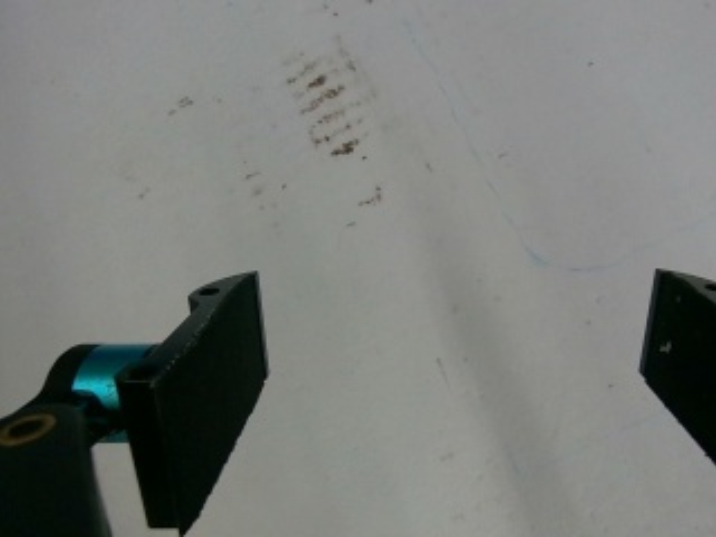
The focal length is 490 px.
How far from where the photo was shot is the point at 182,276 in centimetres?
27.4

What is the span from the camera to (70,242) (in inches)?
11.49

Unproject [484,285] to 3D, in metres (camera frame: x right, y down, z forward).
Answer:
(0.064, 0.008, 0.242)

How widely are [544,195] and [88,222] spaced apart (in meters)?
0.26

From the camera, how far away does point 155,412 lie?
0.07m

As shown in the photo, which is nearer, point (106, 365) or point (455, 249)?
point (106, 365)

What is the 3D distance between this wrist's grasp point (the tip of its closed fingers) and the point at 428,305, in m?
0.14

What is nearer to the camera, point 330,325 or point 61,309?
point 330,325

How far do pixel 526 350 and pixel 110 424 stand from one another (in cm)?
19.9

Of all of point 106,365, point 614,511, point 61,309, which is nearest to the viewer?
point 106,365

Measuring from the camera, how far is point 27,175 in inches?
12.07

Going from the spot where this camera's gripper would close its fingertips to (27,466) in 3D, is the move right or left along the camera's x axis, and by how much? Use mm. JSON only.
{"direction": "left", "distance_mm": 54}

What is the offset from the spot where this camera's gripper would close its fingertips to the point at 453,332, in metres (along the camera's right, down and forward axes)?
(0.029, 0.026, 0.130)

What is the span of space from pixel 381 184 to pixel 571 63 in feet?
0.41

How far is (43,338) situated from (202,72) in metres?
0.18

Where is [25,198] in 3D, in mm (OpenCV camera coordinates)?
(-195, -42, 304)

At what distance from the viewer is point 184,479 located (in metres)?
0.07

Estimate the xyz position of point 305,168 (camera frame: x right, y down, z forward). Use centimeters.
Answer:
(-2.8, -5.5, 27.3)

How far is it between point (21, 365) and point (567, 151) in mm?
317

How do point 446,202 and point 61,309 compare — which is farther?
point 61,309

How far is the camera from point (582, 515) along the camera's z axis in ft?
0.70

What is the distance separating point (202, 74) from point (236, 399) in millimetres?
258

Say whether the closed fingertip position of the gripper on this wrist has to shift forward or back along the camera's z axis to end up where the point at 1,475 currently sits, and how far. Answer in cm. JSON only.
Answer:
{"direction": "back", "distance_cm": 5.7}

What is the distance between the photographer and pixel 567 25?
26.0 centimetres

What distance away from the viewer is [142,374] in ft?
0.22

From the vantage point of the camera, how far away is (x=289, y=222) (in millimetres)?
268

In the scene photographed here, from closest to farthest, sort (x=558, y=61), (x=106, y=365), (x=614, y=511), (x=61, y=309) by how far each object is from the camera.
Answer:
(x=106, y=365) < (x=614, y=511) < (x=558, y=61) < (x=61, y=309)
